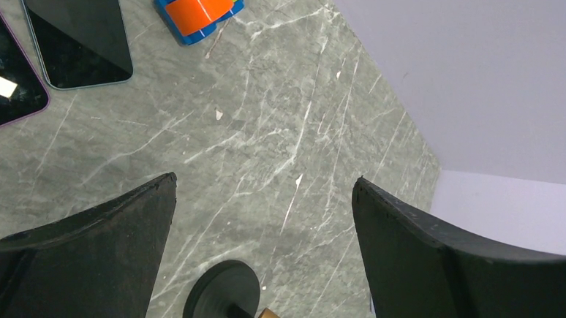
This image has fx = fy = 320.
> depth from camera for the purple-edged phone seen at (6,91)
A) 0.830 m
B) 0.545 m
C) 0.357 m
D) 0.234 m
D
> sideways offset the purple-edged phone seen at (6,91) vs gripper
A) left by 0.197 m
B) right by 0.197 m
A
